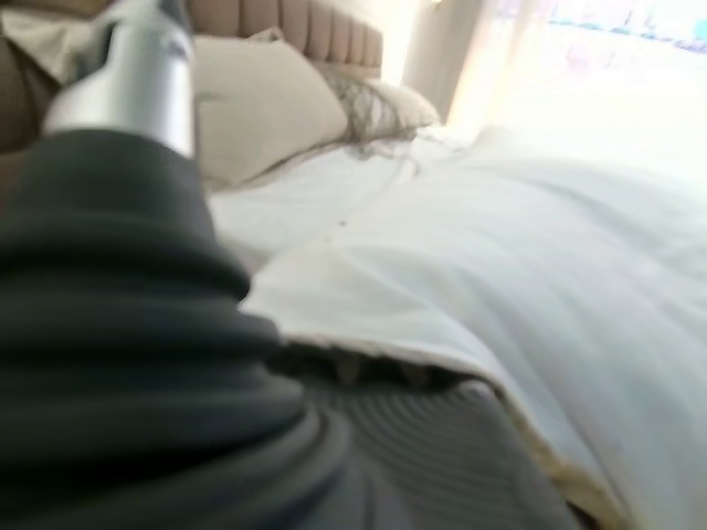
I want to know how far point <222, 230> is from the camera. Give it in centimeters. Close to 45.3 cm.
